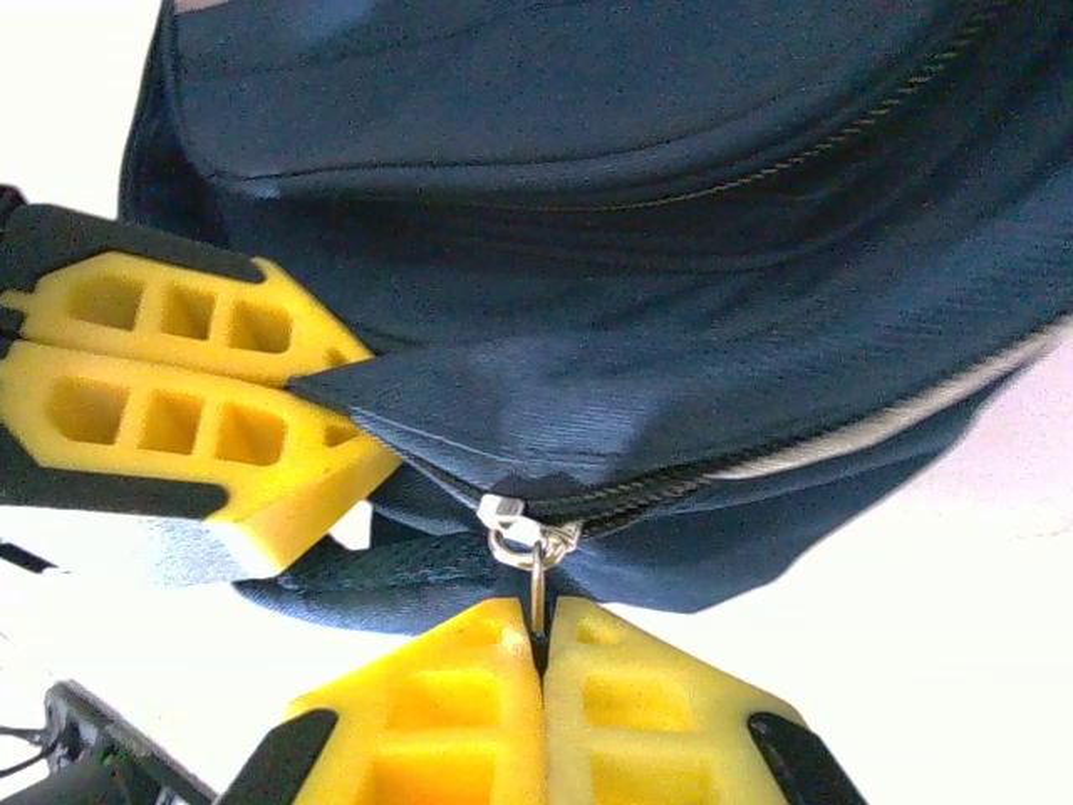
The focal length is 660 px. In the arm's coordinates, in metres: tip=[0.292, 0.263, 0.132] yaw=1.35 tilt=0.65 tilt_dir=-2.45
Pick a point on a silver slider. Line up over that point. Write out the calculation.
Silver slider: pixel (512, 524)
Going straight down, the gripper lands at: (636, 570)
Offset right in the image ≈ -0.004 m
Offset up in the image ≈ 0.015 m
Image right, in the arm's axes = (cos(yaw), sin(yaw)) = (cos(1.35), sin(1.35)) = (0.219, 0.976)
Image up, in the arm's axes = (-sin(yaw), cos(yaw)) = (-0.976, 0.219)
Move = offset right * image right + offset up * image up = -0.004 * (0.219, 0.976) + 0.015 * (-0.976, 0.219) = (-0.016, -0.001) m
New position = tip + move = (0.292, 0.263) + (-0.016, -0.001) = (0.276, 0.262) m
Distance to move = sqrt((-0.016)^2 + (-0.001)^2) = 0.016 m
Lined up already (within 0.02 m)? 0.016 < 0.02, so yes
